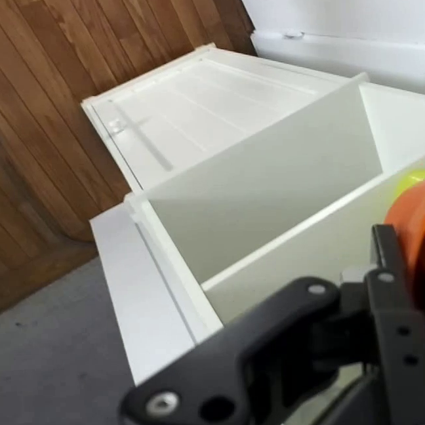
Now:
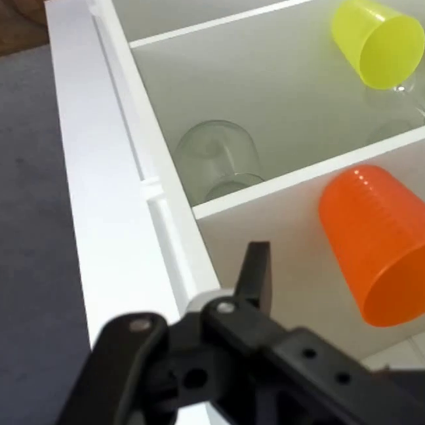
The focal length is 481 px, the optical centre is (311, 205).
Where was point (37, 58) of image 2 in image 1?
[88, 272]
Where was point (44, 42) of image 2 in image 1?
[93, 256]
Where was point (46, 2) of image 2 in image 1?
[91, 221]
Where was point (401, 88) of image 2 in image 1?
out of view
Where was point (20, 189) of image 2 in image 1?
[87, 405]
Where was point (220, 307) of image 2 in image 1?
on the gripper
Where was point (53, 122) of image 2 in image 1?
[110, 329]
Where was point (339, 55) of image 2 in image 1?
hidden
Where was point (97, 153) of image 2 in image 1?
hidden
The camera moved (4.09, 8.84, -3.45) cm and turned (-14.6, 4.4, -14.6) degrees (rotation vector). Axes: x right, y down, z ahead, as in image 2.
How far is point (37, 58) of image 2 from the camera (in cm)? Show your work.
Same point in image 1: (88, 272)
Lens distortion: small
With the camera's turn undone = (88, 272) rotated by (14.6, -4.4, 14.6) degrees = (44, 84)
Parallax in y = 84 - 58 = 26 px
Pixels from centre = 84 - 205 = -121 px
Depth = (focal length * move down - pixels from centre * move ahead) / parallax = (481 * 8.84 - (-121) * (-3.45)) / 26 = (4252.04 - 417.45) / 26 = 3834.59 / 26 = 147.5 cm
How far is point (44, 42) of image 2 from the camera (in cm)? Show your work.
Same point in image 1: (93, 256)
Lens distortion: small
With the camera's turn undone = (93, 256) rotated by (14.6, -4.4, 14.6) degrees = (52, 68)
Parallax in y = 68 - 42 = 26 px
Pixels from centre = 68 - 205 = -137 px
Depth = (focal length * move down - pixels from centre * move ahead) / parallax = (481 * 8.84 - (-137) * (-3.45)) / 26 = (4252.04 - 472.65) / 26 = 3779.39 / 26 = 145.4 cm
